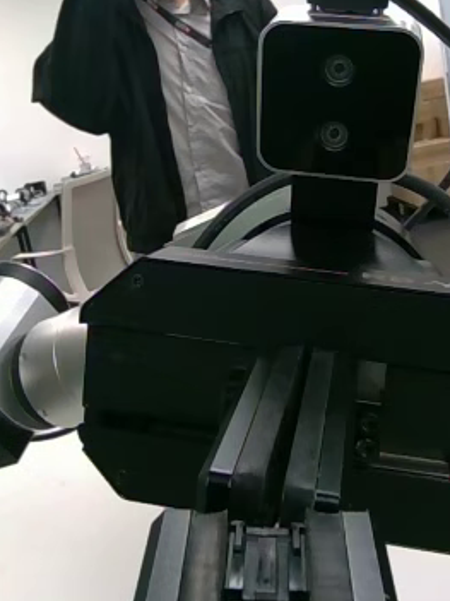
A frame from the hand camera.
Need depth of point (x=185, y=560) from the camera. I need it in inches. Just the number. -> 3.6
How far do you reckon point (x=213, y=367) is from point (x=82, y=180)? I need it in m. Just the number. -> 3.093
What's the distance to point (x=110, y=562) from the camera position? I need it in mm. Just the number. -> 769
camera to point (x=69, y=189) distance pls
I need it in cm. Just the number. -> 309.5
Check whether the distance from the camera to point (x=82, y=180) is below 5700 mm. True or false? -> True
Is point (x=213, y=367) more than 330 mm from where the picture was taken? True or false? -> False
